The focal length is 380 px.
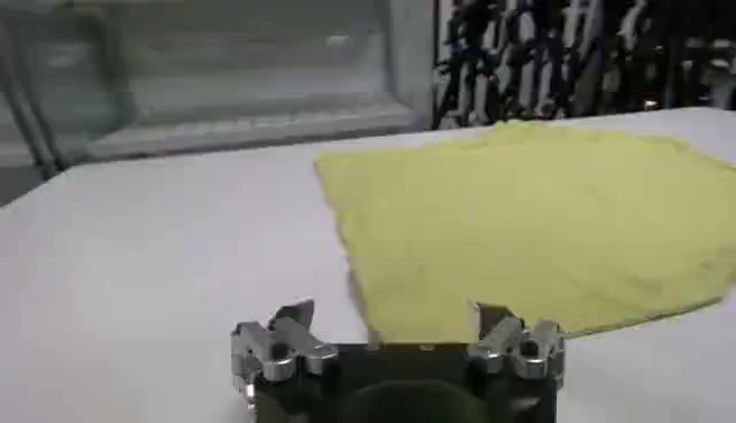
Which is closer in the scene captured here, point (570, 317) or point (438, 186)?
point (570, 317)

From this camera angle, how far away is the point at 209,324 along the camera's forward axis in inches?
9.43

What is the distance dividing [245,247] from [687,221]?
388 mm

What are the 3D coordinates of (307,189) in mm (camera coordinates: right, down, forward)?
(-67, -30, 416)

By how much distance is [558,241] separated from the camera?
12.30 inches

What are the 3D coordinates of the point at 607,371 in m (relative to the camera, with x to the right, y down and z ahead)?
(0.127, 0.083, 0.200)

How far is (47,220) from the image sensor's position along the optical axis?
14.57 inches

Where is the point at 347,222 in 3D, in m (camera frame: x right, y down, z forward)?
(-0.020, 0.006, 0.351)

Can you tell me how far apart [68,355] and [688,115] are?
87.0cm

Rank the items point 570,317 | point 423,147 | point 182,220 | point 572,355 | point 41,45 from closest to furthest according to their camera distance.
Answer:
point 572,355
point 570,317
point 182,220
point 423,147
point 41,45

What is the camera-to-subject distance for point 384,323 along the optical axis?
0.236m

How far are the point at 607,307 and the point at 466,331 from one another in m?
0.098

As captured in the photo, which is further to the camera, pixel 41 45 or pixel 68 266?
pixel 41 45

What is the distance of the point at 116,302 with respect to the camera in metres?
0.259

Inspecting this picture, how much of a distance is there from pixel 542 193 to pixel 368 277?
0.226 m

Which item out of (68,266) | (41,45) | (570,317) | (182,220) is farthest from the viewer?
(41,45)

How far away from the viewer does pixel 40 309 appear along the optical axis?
0.256 metres

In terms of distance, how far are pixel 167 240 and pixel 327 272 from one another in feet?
0.503

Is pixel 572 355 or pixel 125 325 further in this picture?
pixel 125 325

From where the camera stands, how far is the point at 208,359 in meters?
0.216

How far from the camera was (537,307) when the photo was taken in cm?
24.5

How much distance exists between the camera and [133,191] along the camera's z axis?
0.424m

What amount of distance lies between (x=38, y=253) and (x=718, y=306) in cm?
50.7
